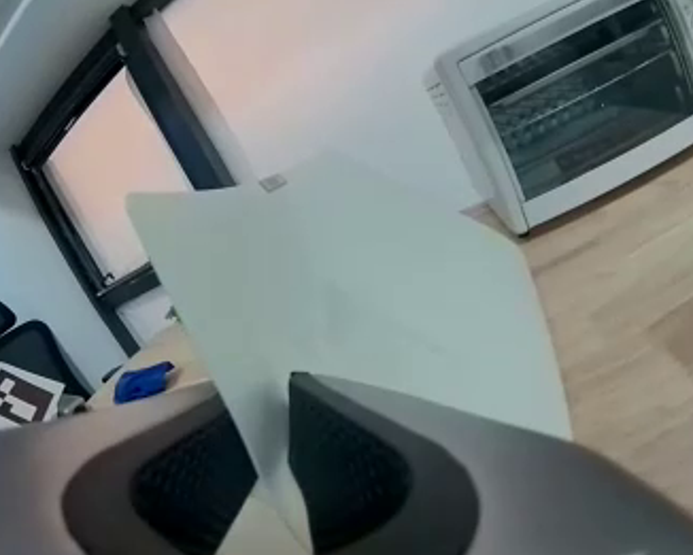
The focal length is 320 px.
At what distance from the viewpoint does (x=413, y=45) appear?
78.8 cm

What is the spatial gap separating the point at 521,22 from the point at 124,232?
1.451 metres

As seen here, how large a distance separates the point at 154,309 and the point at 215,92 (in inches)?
38.06

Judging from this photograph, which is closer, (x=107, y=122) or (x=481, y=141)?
(x=481, y=141)

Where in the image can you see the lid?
(347, 292)

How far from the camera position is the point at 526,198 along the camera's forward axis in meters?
0.392

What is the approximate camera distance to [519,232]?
0.415 metres

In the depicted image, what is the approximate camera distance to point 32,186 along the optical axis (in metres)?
0.983

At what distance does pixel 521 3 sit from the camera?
701 millimetres

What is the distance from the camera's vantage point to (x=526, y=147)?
1.193ft

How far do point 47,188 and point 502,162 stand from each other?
5.562 ft

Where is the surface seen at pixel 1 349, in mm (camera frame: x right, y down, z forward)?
(-1271, 356, 796)

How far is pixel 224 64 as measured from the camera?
0.832 meters

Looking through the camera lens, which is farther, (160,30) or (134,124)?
(134,124)

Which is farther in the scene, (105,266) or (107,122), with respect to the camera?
(105,266)

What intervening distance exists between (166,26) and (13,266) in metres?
1.180

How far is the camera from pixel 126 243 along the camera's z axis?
117.0 cm

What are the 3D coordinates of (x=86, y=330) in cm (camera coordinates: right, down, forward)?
(-115.6, 29.5, 116.9)
